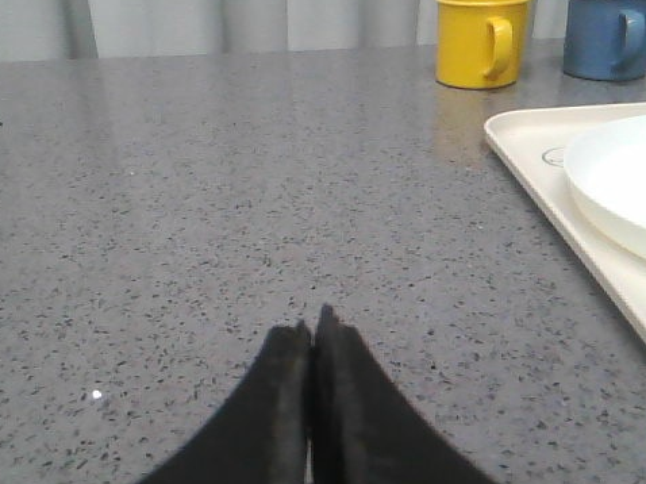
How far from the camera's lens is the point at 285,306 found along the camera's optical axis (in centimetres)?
26.9

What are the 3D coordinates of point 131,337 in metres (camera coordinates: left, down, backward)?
(0.073, 0.036, -0.253)

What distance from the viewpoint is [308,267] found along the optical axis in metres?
0.296

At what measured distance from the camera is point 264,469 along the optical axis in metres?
0.072

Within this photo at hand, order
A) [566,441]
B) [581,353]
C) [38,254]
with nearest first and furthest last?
[566,441] → [581,353] → [38,254]

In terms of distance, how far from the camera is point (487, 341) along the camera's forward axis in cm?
24.4

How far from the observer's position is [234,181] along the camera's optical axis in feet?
1.267

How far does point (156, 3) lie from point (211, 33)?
0.062 metres

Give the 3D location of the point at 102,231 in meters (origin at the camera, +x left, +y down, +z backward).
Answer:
(0.112, -0.005, -0.335)

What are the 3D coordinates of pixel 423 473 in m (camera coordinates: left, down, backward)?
(-0.011, 0.025, -0.073)

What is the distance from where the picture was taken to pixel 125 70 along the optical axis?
64.4 centimetres

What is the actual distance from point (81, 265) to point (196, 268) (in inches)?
2.14

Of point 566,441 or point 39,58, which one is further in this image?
point 39,58

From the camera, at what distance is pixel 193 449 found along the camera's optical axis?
77 mm

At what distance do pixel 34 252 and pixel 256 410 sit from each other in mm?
265

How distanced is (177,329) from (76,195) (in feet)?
0.517

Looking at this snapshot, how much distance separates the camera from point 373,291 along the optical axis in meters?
0.277

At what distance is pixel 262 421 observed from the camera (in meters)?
0.085

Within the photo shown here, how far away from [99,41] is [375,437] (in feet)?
2.257

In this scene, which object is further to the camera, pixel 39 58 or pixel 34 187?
pixel 39 58

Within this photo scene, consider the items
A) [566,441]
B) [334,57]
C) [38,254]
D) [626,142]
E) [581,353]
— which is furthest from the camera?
[334,57]

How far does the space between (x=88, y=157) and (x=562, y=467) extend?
0.347 metres

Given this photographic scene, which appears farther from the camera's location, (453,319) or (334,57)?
(334,57)
